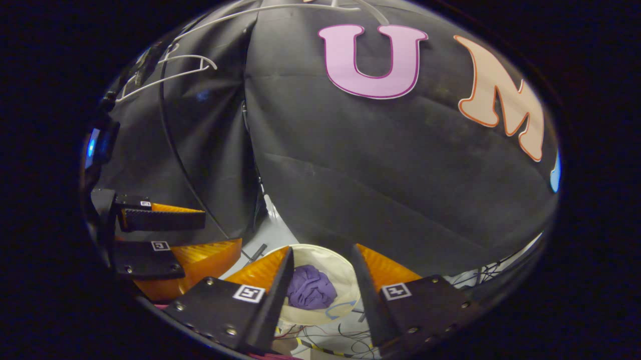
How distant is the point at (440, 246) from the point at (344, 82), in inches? 27.5
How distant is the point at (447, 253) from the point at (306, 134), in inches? 29.3
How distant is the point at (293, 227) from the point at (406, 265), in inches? 26.3
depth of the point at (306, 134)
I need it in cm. 51.1
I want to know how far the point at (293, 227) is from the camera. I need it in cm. 91.3
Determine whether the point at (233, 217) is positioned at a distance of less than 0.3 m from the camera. No
